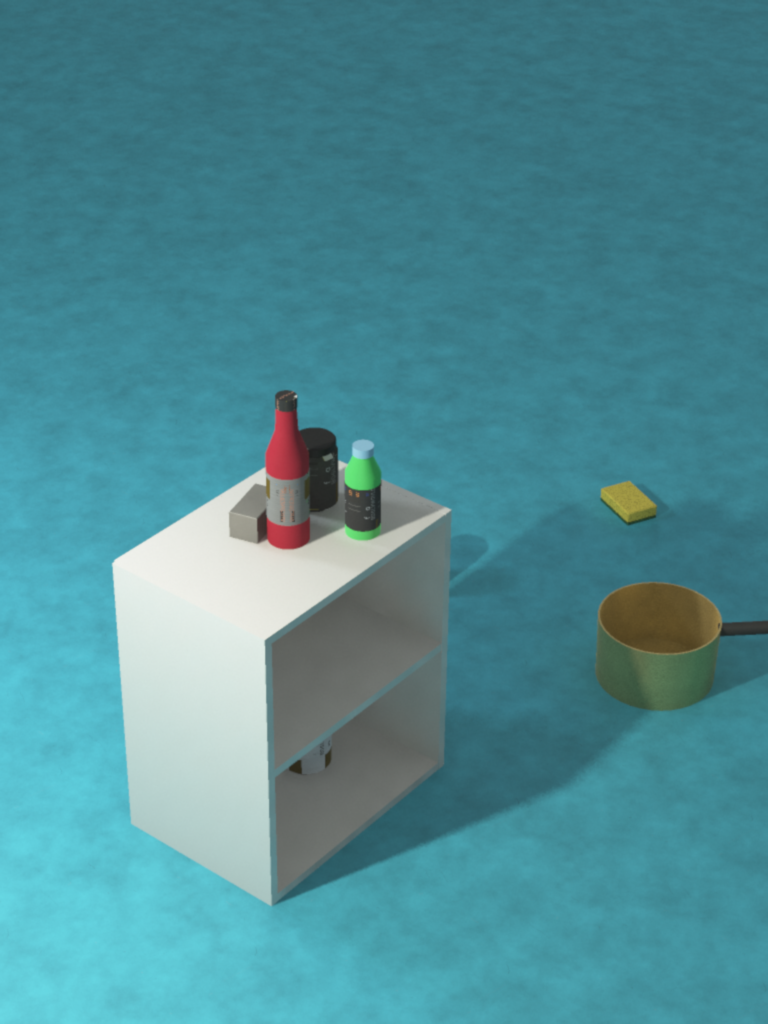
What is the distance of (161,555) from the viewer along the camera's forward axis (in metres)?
3.026

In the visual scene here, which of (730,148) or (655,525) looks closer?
(655,525)

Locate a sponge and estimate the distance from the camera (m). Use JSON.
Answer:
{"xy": [628, 503], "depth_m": 3.971}

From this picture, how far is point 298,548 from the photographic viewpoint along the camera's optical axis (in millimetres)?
3044

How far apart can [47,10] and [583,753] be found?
3485 millimetres

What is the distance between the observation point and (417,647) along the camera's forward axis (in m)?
3.237

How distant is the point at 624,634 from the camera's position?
364.8 centimetres

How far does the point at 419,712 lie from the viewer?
131.87 inches

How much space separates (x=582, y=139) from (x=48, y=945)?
2.972 metres

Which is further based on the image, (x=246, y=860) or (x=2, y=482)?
(x=2, y=482)

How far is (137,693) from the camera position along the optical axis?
3.108 m

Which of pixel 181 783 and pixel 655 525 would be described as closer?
pixel 181 783

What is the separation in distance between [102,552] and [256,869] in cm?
93.6

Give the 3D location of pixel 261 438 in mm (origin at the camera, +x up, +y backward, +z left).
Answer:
(142, -4202, 236)

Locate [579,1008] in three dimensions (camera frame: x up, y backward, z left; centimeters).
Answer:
(-67.5, -296.2, -26.6)

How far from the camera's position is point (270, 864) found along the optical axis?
307.9 centimetres

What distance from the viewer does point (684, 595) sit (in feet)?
11.818

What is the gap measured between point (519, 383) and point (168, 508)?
32.16 inches
